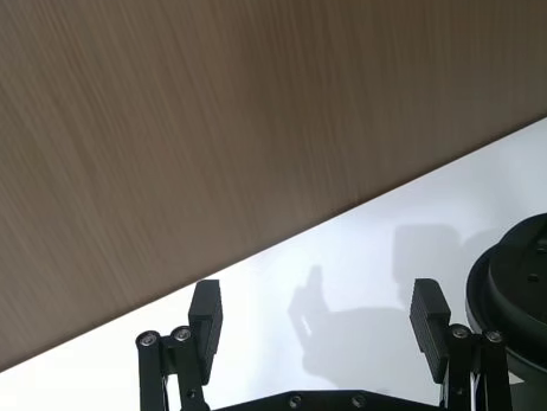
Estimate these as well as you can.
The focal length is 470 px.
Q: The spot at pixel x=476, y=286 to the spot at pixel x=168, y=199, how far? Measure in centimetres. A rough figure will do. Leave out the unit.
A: 25
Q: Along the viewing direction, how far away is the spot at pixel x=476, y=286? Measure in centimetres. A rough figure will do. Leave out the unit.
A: 19
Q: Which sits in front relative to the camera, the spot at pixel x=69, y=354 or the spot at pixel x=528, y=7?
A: spot at pixel x=69, y=354
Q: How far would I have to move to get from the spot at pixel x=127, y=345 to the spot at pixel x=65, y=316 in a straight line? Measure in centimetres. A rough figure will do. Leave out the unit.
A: 6
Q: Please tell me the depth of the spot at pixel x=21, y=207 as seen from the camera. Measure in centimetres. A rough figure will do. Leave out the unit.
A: 33
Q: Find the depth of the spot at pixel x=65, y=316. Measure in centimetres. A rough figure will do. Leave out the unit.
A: 38
